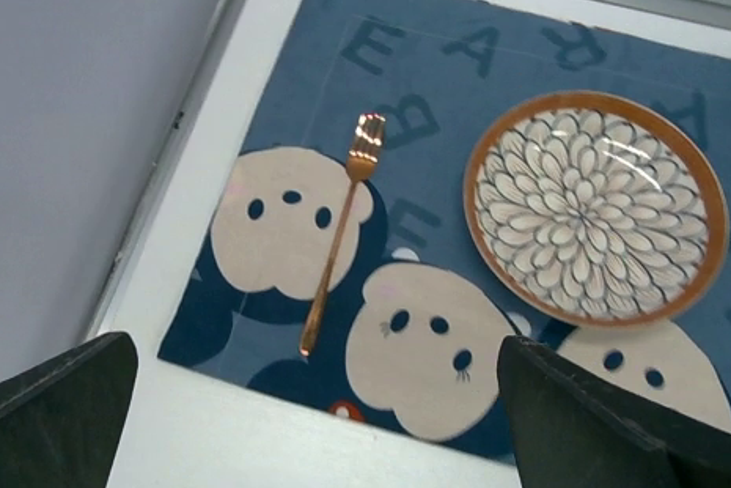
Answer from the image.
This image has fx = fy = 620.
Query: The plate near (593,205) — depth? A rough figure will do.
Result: Approximately 50 centimetres.
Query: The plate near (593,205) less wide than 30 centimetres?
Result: Yes.
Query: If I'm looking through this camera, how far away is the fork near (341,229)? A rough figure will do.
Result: Approximately 50 centimetres.
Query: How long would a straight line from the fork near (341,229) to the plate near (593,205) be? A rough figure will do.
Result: Approximately 21 centimetres.
